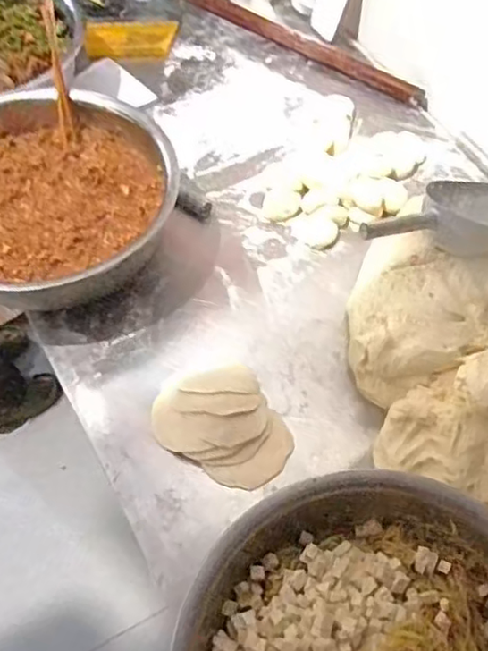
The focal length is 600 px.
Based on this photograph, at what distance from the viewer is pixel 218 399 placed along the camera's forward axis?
801 mm

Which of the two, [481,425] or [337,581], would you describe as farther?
[481,425]

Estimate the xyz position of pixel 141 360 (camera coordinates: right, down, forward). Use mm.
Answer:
(-143, 57, 889)

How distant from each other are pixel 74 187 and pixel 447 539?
2.426 ft

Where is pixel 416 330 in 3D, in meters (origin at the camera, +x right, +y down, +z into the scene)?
(0.224, 0.009, 0.773)

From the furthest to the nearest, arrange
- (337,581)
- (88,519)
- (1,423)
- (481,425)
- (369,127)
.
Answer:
(1,423)
(88,519)
(369,127)
(481,425)
(337,581)

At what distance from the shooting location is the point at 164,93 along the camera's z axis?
1.26 metres

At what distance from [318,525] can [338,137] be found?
2.391 ft

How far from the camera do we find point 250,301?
37.46 inches

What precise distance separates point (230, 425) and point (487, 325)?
14.09 inches

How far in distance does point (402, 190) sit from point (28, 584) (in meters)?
1.27

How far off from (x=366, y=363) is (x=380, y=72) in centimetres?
71.2

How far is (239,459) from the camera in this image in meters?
0.78

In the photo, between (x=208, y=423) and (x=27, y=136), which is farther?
(x=27, y=136)

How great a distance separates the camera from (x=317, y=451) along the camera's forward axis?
796mm

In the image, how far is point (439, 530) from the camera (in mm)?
633

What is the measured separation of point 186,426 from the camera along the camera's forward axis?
0.79m

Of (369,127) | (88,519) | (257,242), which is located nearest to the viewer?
(257,242)

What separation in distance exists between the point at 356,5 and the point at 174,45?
371mm

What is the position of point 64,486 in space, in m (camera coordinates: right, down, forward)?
(-0.477, 0.439, 1.637)

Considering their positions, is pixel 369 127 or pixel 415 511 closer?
pixel 415 511

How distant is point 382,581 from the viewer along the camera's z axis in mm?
592

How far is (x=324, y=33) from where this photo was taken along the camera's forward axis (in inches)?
52.93
